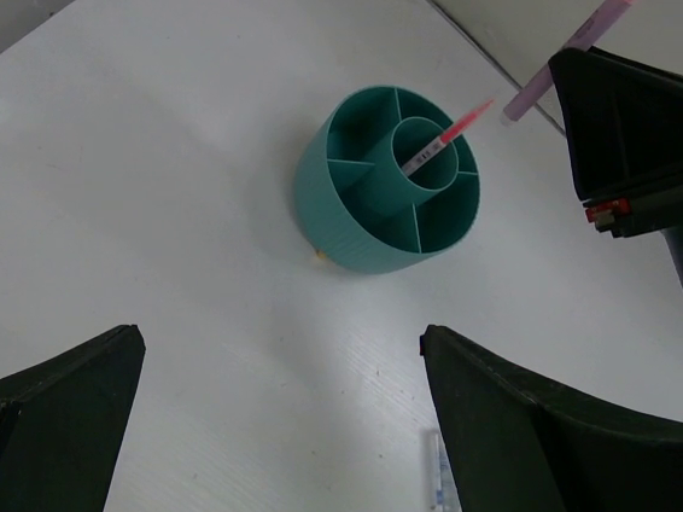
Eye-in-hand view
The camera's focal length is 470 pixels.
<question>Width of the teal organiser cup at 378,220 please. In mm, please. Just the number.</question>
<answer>146</answer>
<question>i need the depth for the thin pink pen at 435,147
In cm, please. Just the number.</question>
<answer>37.5</answer>
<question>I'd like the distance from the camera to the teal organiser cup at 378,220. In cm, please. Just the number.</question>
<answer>41.1</answer>
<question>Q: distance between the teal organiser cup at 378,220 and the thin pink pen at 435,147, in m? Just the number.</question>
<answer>0.075</answer>
